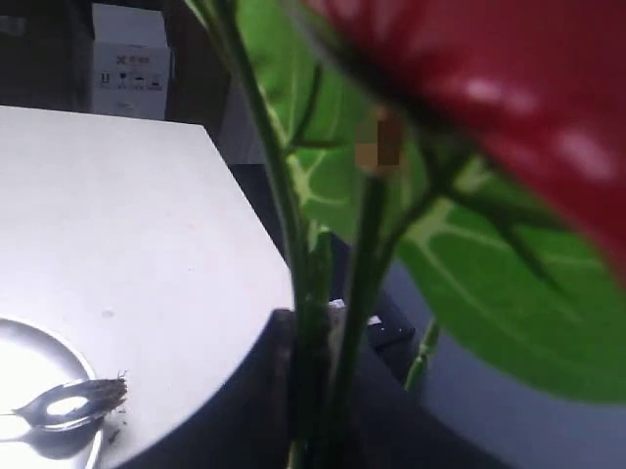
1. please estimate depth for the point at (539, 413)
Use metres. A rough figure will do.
0.59
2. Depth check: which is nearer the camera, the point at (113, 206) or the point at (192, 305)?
point at (192, 305)
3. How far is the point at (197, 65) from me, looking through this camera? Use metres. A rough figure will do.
1.60
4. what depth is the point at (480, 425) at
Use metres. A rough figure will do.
0.67
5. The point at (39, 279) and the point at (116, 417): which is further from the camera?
point at (39, 279)
